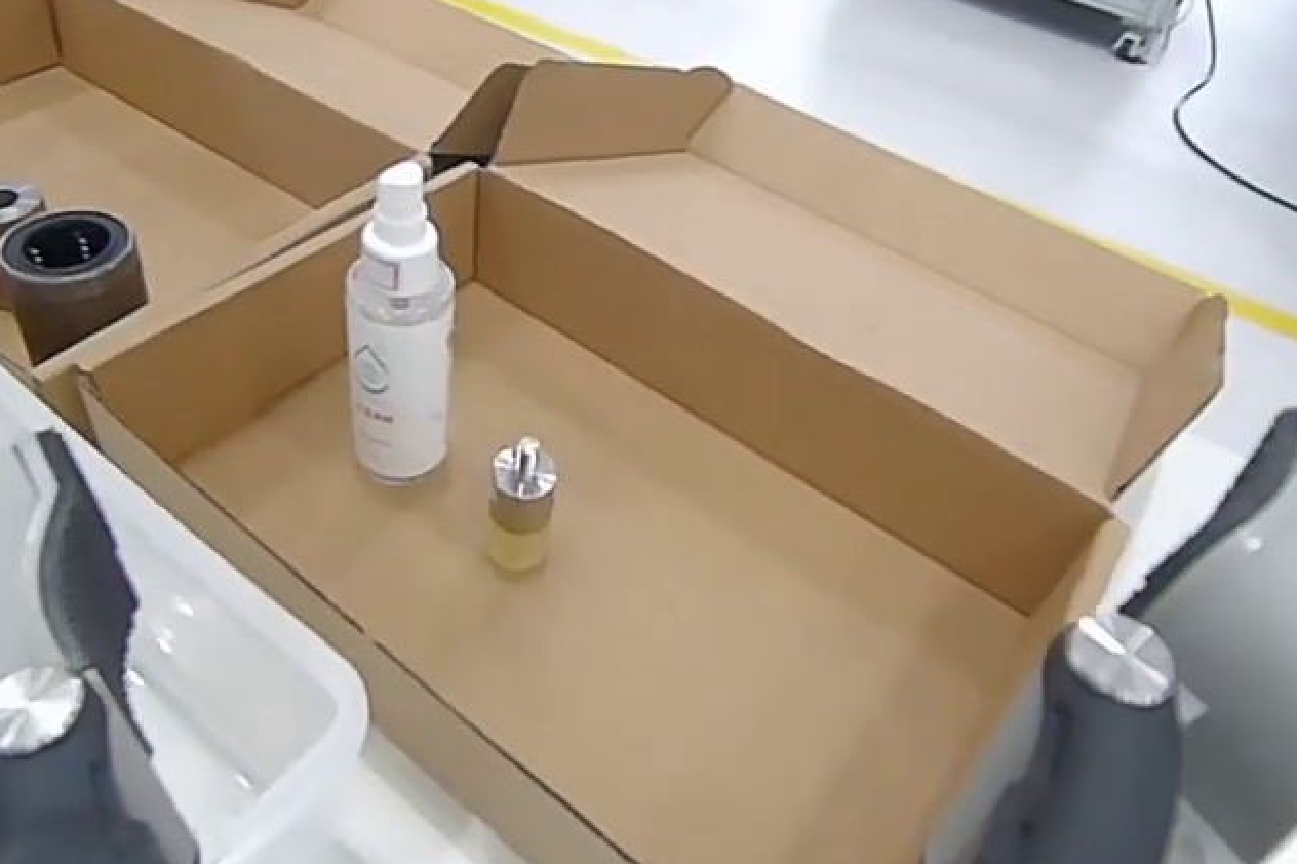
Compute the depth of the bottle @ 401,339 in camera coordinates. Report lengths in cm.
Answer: 36.0 centimeters
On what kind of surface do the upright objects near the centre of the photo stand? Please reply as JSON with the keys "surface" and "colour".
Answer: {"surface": "inside bottom of an open cardboard box", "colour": "brown"}
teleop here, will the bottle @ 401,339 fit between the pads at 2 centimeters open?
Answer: nope
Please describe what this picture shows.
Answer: The picture shows an open cardboard box holding a white-topped bottle and a small metal-topped object with a yellowish base, with another box containing cylindrical parts beside it and gripper parts at the edges.
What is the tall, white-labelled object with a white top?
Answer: It is a spray or pump bottle.
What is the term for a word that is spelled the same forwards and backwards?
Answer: Such a word is called a palindrome.
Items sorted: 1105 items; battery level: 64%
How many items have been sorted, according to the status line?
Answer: 1105 items
